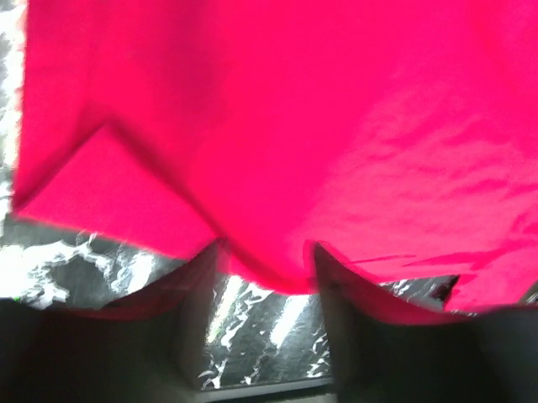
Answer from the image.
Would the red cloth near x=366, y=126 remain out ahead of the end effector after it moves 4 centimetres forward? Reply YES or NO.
YES
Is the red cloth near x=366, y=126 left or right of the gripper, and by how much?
Right by 0.060 metres
